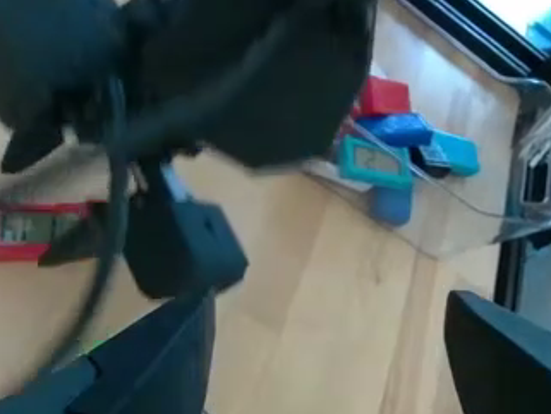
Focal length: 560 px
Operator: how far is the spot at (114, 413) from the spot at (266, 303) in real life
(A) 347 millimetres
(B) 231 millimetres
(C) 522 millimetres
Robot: A
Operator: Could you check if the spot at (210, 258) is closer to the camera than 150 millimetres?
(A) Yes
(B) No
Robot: B
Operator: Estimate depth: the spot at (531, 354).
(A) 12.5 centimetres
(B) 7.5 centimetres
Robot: B
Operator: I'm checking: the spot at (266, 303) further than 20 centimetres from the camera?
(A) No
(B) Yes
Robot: B
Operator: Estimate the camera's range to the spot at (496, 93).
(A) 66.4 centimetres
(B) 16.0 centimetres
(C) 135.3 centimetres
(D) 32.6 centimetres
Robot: A
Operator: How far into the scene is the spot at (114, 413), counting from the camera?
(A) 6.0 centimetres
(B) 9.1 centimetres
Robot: A
